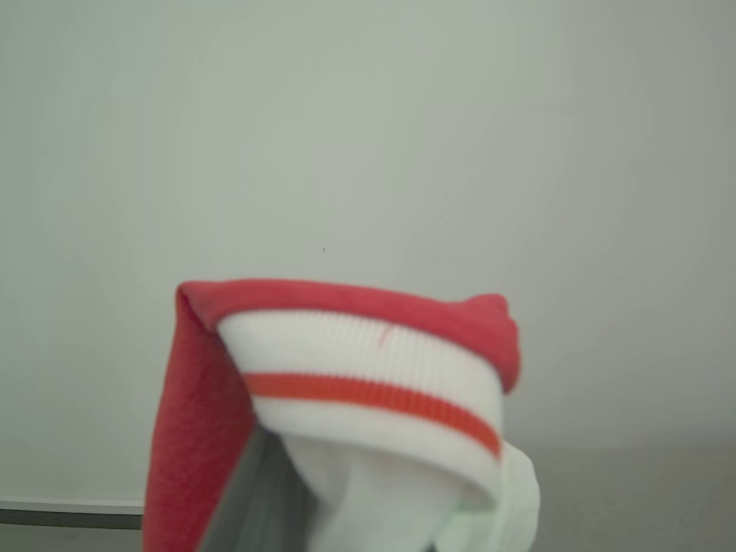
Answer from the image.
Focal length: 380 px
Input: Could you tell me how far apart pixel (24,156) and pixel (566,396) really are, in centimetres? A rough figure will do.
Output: around 109 cm
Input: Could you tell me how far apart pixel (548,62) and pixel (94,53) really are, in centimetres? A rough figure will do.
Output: around 75 cm
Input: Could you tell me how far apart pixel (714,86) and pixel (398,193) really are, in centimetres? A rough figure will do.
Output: around 56 cm
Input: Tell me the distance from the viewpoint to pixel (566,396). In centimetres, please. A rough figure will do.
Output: around 74 cm
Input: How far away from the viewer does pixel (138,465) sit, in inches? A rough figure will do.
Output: around 27 in
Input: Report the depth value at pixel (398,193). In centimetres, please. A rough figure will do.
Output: around 66 cm
